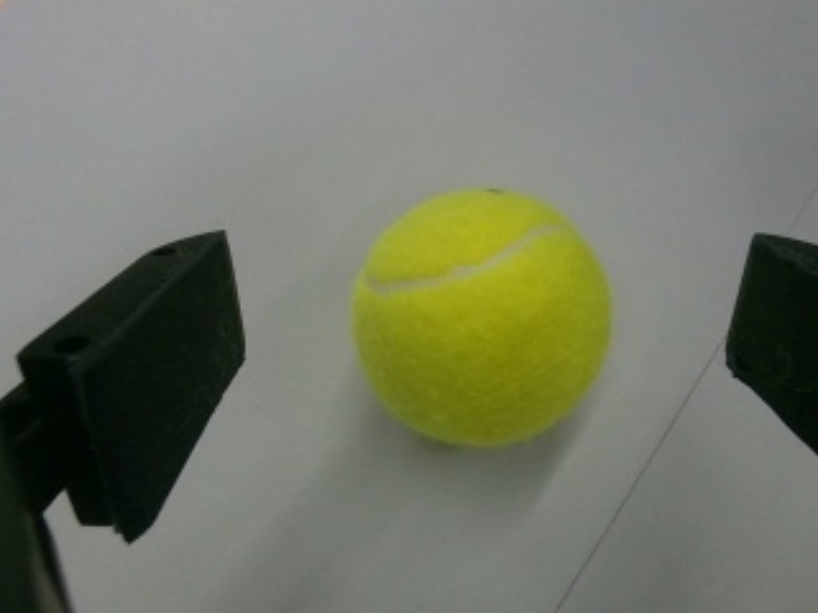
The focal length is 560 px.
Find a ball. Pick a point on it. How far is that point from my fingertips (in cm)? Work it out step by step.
Where the fingertips would meet: pixel (474, 282), depth ≈ 10.8 cm
Ball: pixel (481, 315), depth ≈ 11.8 cm
Ahead = object depth − fingertip depth = 11.8 − 10.8 = 1.0 cm
Right of the fingertips ≈ 0.2 cm
Down from the fingertips ≈ 0.7 cm
Distance = √(ahead² + right² + down²) = √(1.0² + 0.2² + 0.7²) = 1.2 cm
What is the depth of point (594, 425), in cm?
17.3
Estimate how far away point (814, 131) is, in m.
0.235
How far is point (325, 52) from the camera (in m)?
0.228
